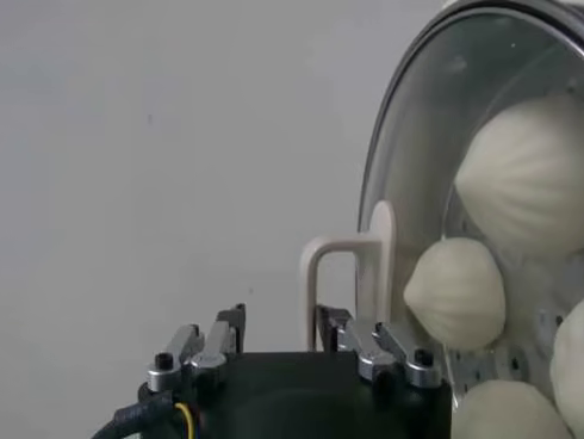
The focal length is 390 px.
How broad is the steamed baozi @ (454, 286)?
(A) 25.1 cm
(B) 6.4 cm
(C) 12.7 cm
B
Depth to the steamed baozi @ (454, 286), please.
(A) 14.7 cm
(B) 4.9 cm
(C) 25.7 cm
(D) 8.5 cm
C
